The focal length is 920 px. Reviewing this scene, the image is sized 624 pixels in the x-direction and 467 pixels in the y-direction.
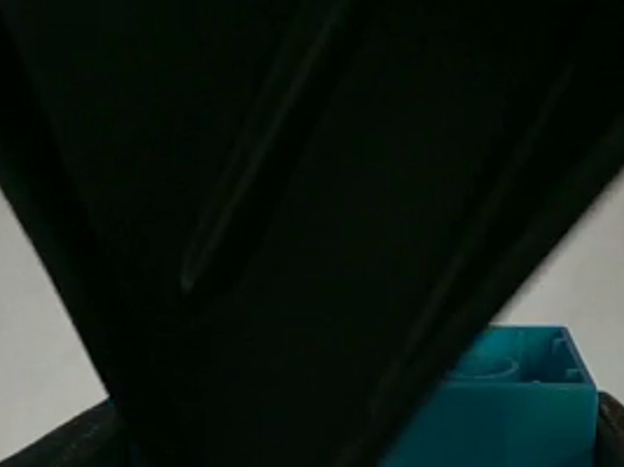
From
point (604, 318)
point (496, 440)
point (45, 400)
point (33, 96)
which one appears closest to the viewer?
point (33, 96)

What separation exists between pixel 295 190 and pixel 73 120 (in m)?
0.018

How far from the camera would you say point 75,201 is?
0.076 meters

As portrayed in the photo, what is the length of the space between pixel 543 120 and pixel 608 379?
0.231 meters

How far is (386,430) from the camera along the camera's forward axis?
86 millimetres

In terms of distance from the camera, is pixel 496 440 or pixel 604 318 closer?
pixel 496 440

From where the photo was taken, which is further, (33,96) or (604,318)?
(604,318)

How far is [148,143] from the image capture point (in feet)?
0.246

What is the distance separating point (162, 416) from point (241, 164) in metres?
0.026

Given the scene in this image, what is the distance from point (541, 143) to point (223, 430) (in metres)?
0.039

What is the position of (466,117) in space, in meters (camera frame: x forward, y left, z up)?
(0.073, -0.012, 0.009)

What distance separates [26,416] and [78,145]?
0.304 m

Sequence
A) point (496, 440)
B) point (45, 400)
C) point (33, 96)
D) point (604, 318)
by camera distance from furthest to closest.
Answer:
point (45, 400), point (604, 318), point (496, 440), point (33, 96)

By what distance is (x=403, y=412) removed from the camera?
0.085 metres

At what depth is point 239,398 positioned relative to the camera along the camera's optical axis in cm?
8.4

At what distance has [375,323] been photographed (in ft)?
0.266

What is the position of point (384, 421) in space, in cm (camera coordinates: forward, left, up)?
(8.5, -0.7, -1.8)

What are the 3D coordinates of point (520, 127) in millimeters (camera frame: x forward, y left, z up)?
(73, -17, 8)

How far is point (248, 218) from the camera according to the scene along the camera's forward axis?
0.077m

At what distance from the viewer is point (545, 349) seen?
5.51 inches

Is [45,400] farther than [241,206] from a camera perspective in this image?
Yes

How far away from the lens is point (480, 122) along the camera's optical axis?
0.240 ft
